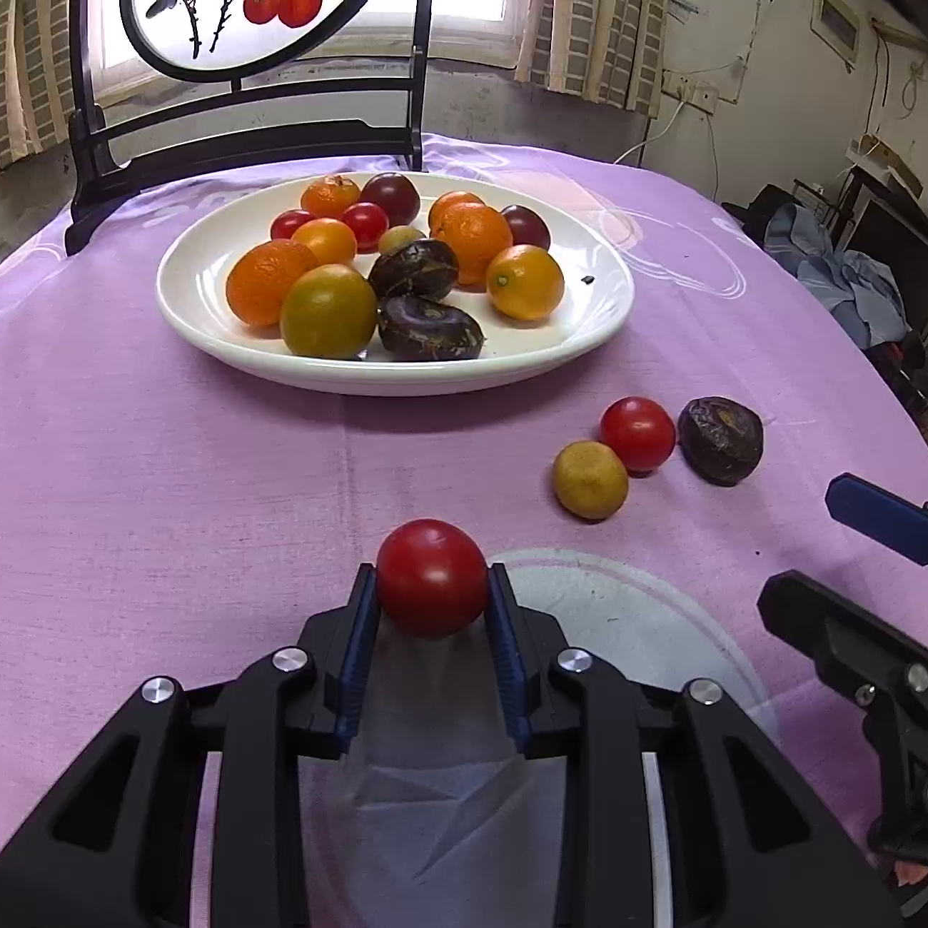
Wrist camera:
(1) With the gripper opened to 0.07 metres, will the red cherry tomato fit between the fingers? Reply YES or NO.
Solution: YES
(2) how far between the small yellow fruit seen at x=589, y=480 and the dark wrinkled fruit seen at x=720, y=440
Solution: 0.074 metres
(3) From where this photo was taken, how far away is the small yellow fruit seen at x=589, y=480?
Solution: 0.135 metres
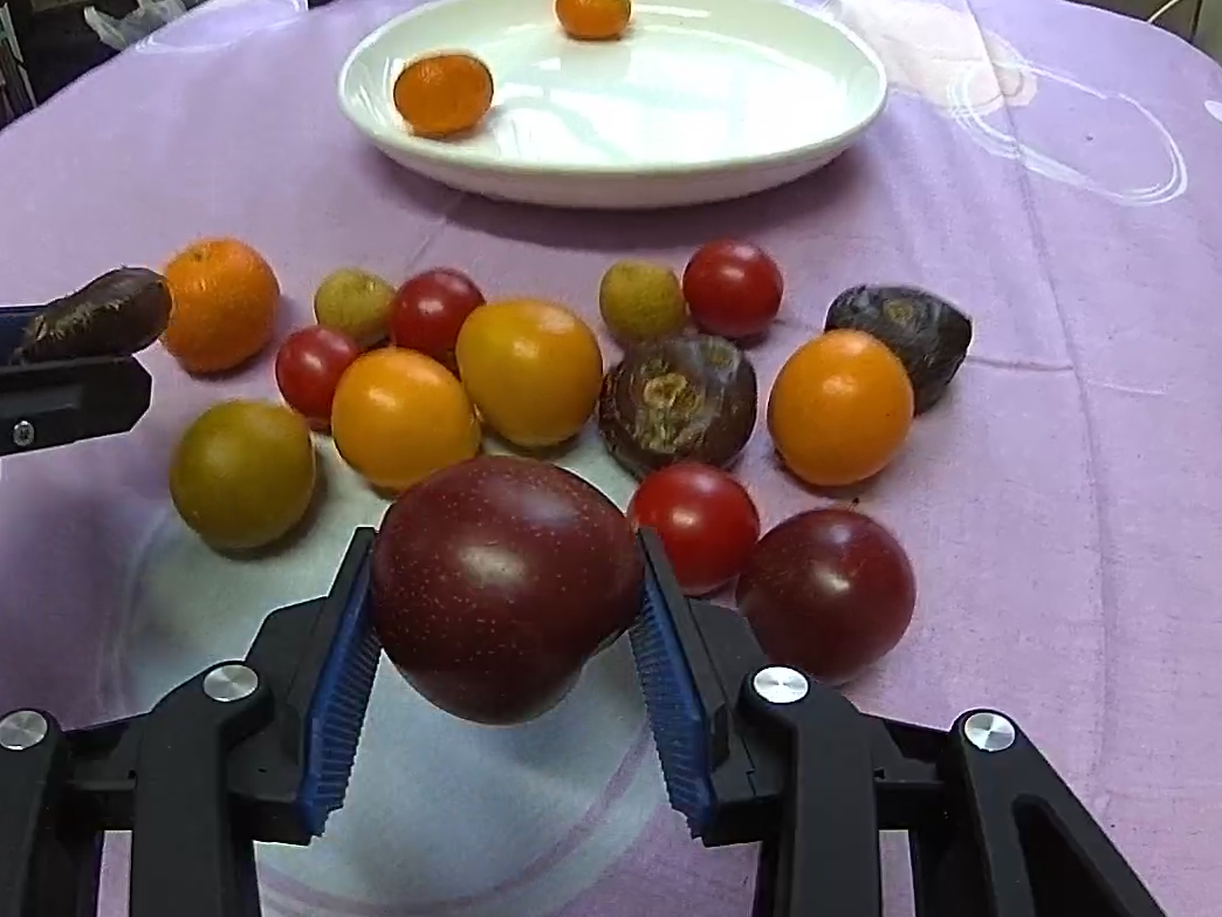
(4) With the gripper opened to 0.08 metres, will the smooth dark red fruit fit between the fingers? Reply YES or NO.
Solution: YES
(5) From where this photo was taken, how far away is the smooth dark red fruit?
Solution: 0.092 metres
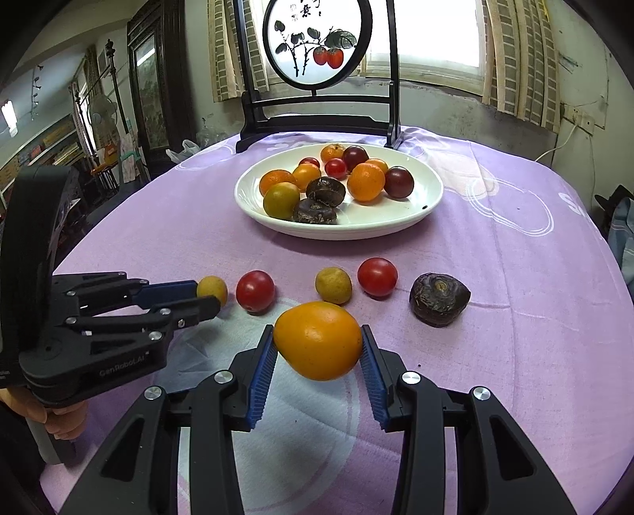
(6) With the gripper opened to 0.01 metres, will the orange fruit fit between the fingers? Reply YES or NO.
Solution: NO
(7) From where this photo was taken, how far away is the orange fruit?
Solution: 0.096 metres
